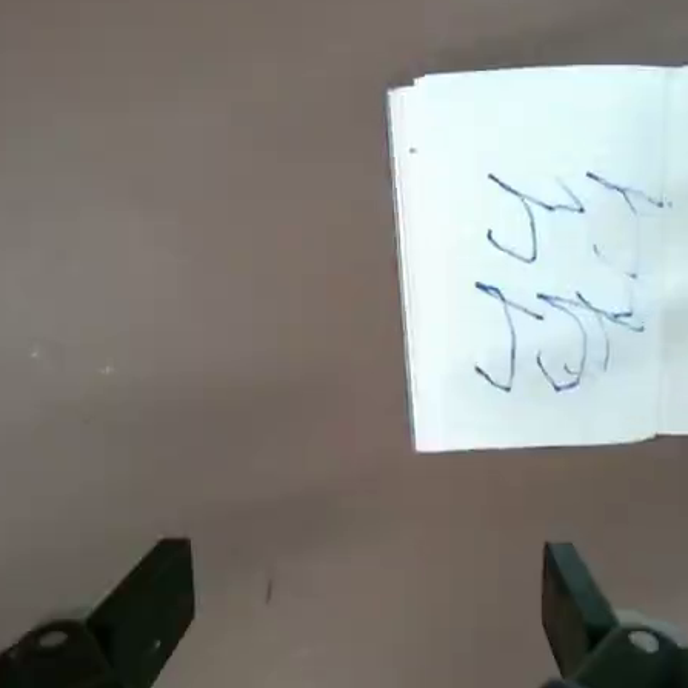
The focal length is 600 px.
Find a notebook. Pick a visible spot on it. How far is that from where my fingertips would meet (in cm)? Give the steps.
Where the fingertips would meet: pixel (371, 550), depth ≈ 15.6 cm
Notebook: pixel (644, 251), depth ≈ 33.6 cm
Forward = object depth - fingertip depth = 33.6 - 15.6 = 18.0 cm
Right of the fingertips ≈ 14.4 cm
Down from the fingertips ≈ -11.0 cm
Total distance = √(forward² + right² + down²) = √(18.0² + 14.4² + (-11.0)²) = 25.5 cm
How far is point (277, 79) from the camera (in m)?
0.33
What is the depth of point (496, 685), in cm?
40.6
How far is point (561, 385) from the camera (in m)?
0.35
